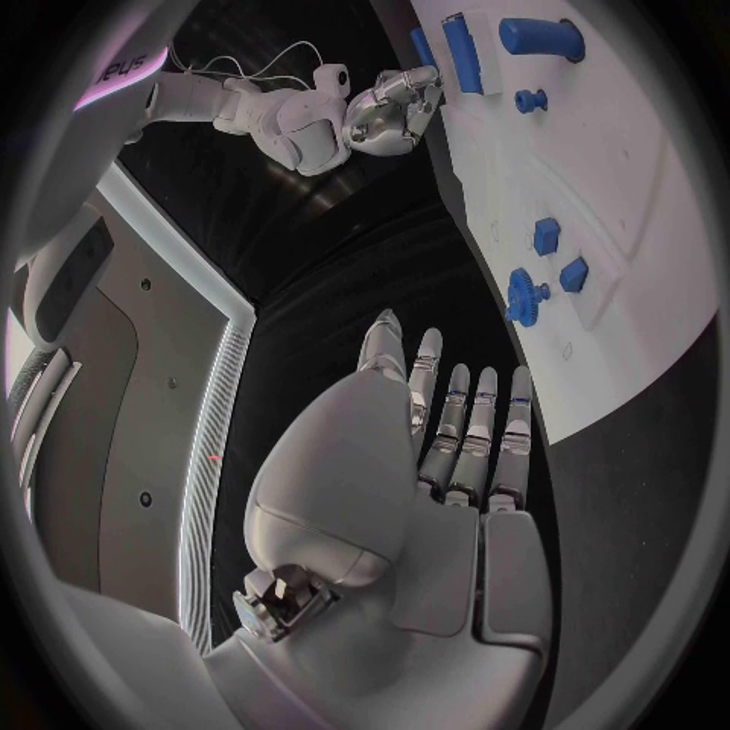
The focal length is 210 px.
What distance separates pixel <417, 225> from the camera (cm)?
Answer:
90.8 cm.
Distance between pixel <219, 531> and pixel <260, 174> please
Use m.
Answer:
1.851 m.
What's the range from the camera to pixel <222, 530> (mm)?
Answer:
1060 mm.
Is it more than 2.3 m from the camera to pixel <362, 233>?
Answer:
No.
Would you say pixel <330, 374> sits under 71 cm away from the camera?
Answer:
No.
